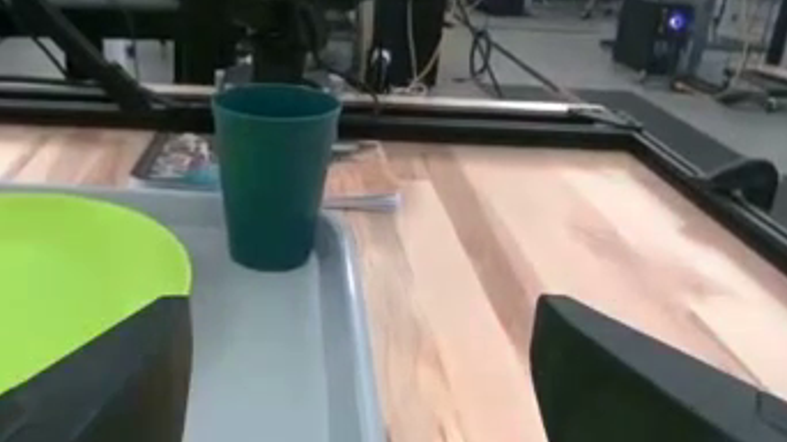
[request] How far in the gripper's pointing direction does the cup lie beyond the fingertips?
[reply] 33.5 centimetres
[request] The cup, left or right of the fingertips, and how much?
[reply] Left: 2.8 centimetres
